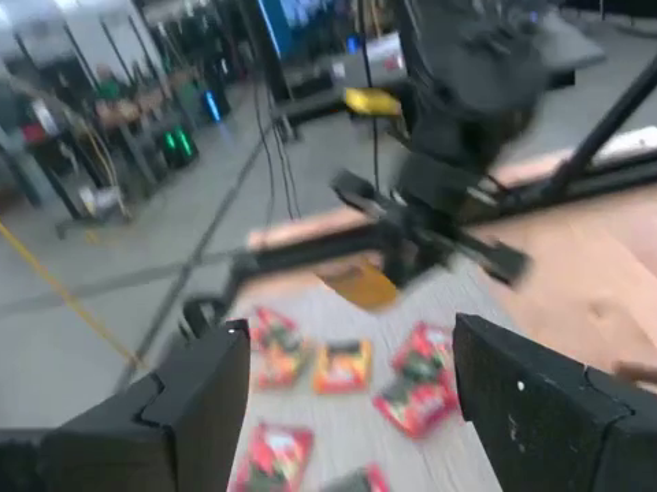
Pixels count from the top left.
<question>Please report how much more distance separates the camera from point 30,239 than from point 498,394. No need to be exact.</question>
<answer>In this image, point 30,239 is behind point 498,394 by roughly 4.3 m.</answer>
<question>I want to know how far point 67,129 is from the camera. No need to be exact.</question>
<answer>The camera's distance to point 67,129 comes out to 3.8 m.</answer>
<question>Could you figure out which of point 8,380 and point 200,49 is farther away?</question>
<answer>Between point 8,380 and point 200,49, the one lying at greater depth is point 200,49.</answer>
<question>Next, the distance between point 8,380 and point 200,49. No need to be exact.</question>
<answer>Measured in 3D, the distance from point 8,380 to point 200,49 is 4.2 m.</answer>
<question>More than 0.97 m between the camera and point 379,425?</question>
<answer>No.</answer>
